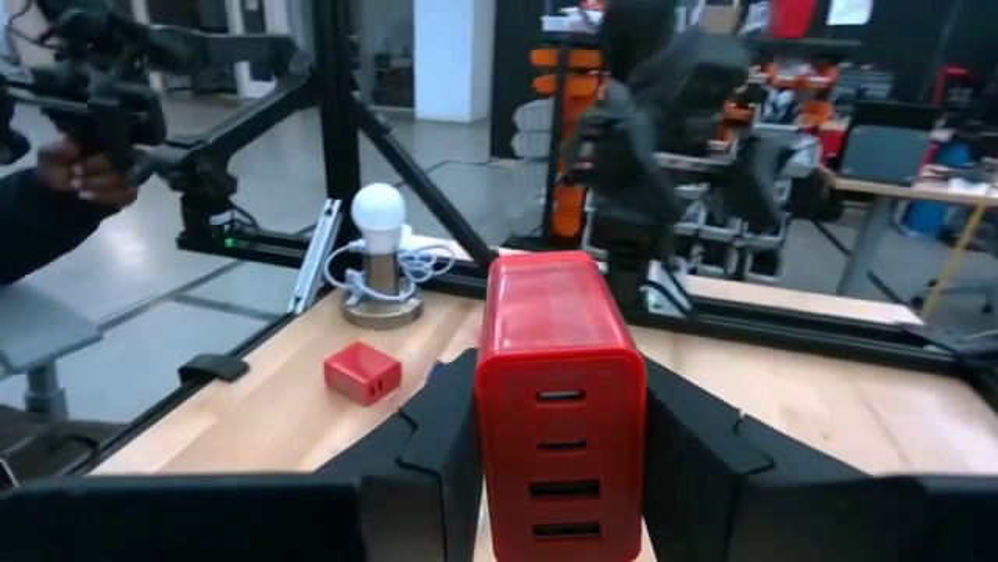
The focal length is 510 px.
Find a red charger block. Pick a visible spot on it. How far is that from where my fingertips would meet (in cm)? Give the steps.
Where the fingertips would meet: at (550, 371), depth ≈ 10.9 cm
Red charger block: at (362, 372), depth ≈ 44.5 cm
Forward = object depth − fingertip depth = 44.5 − 10.9 = 33.6 cm
Right of the fingertips ≈ -13.3 cm
Down from the fingertips ≈ 5.8 cm
Total distance = √(forward² + right² + down²) = √(33.6² + (-13.3)² + 5.8²) = 36.6 cm
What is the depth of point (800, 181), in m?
1.961
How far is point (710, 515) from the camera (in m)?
0.066
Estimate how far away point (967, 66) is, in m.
3.661
